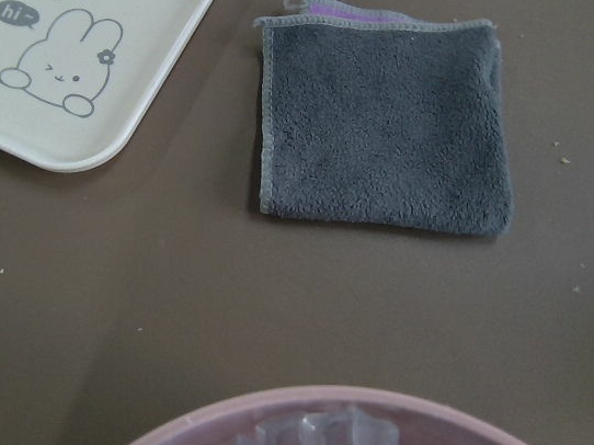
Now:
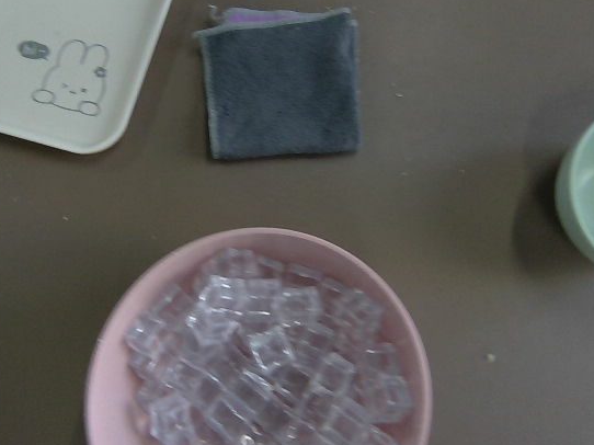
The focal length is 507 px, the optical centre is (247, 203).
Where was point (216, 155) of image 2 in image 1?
[266, 206]
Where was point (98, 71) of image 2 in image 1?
[103, 56]
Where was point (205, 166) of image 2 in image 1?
[245, 220]
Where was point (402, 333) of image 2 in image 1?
out of view
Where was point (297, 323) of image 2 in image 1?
out of view
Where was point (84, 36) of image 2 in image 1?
[94, 6]
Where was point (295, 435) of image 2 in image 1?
out of view
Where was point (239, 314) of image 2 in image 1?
out of view
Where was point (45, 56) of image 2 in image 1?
[32, 24]
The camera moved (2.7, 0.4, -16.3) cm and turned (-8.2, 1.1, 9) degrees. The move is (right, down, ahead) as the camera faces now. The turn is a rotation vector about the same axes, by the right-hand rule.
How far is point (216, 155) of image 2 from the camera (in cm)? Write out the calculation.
Same point in image 1: (266, 206)
Lens distortion: small
Without the rotation = (266, 206) rotated by (8.2, -1.1, -9) degrees = (251, 131)
Shift in x = 251 - 216 = 35 px
Pixels from centre = 251 - 247 = 4 px
Depth = (focal length * move right - pixels from centre * move ahead) / shift = (507 * 2.7 - 4 * (-16.3)) / 35 = (1368.9 - (-65.2)) / 35 = 1434.1 / 35 = 41.0 cm
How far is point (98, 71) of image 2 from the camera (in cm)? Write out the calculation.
Same point in image 1: (103, 56)
Lens distortion: small
Without the rotation = (103, 56) rotated by (8.2, -1.1, -9) degrees = (56, 0)
Shift in y = 0 - 71 = -71 px
Pixels from centre = 0 - 203 = -203 px
Depth = (focal length * move down - pixels from centre * move ahead) / shift = (507 * 0.4 - (-203) * (-16.3)) / (-71) = (202.8 - 3308.9) / (-71) = -3106.1 / (-71) = 43.7 cm
